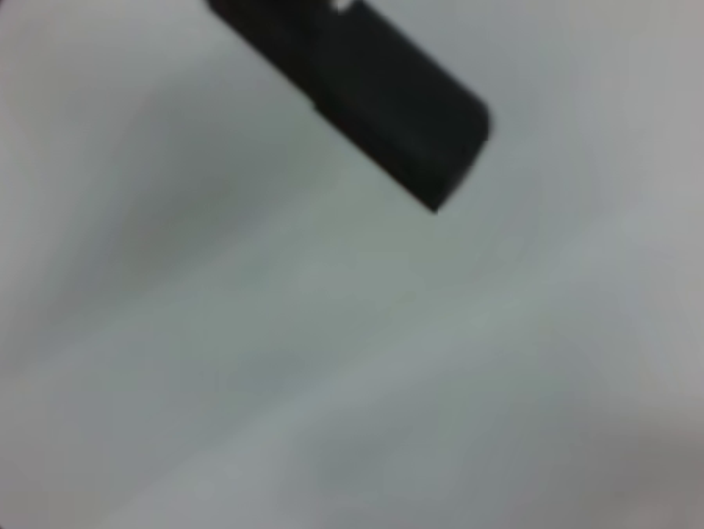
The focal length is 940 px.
What's the depth of the spot at pixel x=686, y=180 in this frame? Answer in a sentence.

Its depth is about 19.8 cm.

Roughly how far is the spot at pixel x=244, y=412 from the spot at pixel x=441, y=30 in the actual scene? Tell me briefly.

Straight line: 9.4 cm.

depth from camera for the spot at pixel x=441, y=30
Answer in a sentence.

It's 21.1 cm away.

What's the length of the vector from the spot at pixel x=615, y=33 to the spot at pixel x=662, y=108? Tell me briefly.

Around 1.9 cm.

